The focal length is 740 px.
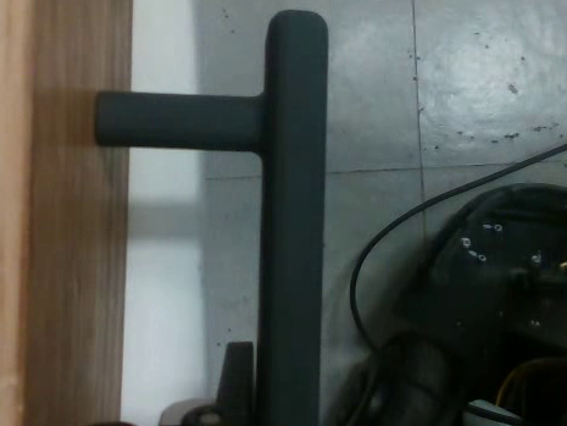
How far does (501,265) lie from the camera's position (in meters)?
0.72

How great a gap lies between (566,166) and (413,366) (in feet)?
1.07

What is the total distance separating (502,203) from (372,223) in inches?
6.06

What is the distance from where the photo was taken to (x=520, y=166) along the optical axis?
32.62 inches

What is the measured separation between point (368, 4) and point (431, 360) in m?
0.40

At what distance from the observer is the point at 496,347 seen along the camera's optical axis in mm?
713

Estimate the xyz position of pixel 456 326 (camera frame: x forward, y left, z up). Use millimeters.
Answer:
(712, -168, -110)

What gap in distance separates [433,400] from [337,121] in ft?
1.06

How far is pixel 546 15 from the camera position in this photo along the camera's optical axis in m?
0.84

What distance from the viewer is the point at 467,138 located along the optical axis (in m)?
0.83

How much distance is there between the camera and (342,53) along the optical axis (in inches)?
32.33

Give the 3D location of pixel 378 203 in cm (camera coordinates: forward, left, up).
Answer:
(82.0, -10.6, 1.1)

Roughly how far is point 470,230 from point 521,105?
19.9 centimetres

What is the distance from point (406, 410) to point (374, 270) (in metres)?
0.20

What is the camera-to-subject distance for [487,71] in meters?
0.83

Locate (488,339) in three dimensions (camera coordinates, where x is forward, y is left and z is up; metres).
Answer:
(0.713, -0.199, -0.123)

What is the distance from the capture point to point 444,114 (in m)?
0.83

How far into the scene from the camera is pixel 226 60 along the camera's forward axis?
813 millimetres
